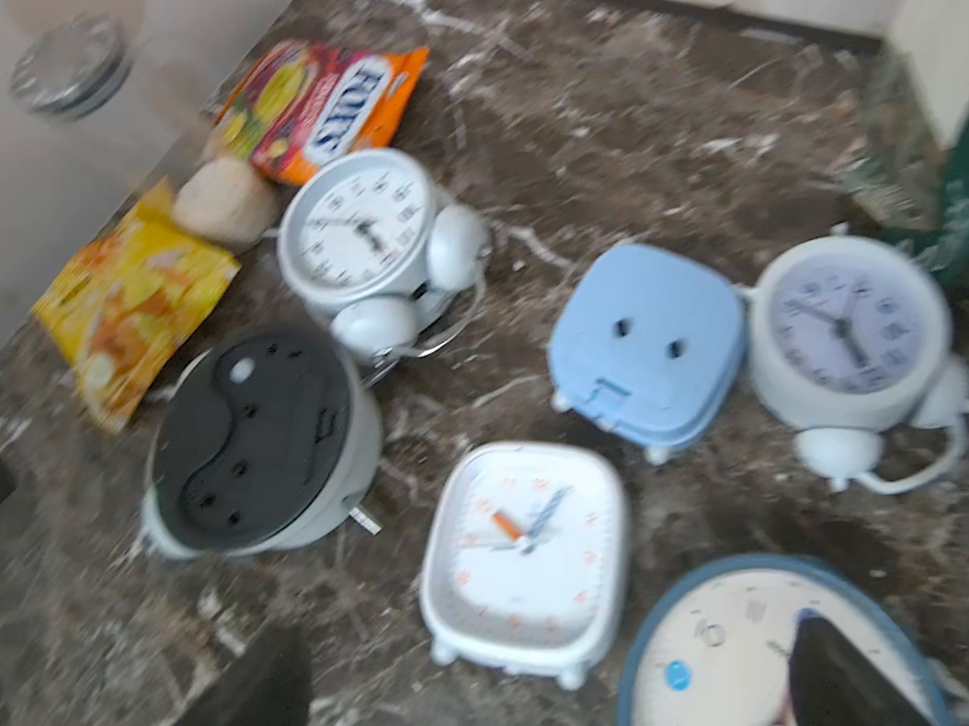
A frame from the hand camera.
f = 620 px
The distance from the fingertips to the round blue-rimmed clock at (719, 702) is 20 centimeters.
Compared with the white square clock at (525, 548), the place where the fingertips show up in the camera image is lower.
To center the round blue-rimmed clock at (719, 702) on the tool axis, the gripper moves 7 centimeters right and 16 centimeters down.
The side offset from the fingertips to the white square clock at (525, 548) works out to 1 centimeter left.
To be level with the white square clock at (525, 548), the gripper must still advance 15 centimeters.
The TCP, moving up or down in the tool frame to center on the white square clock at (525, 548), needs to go 14 centimeters down.
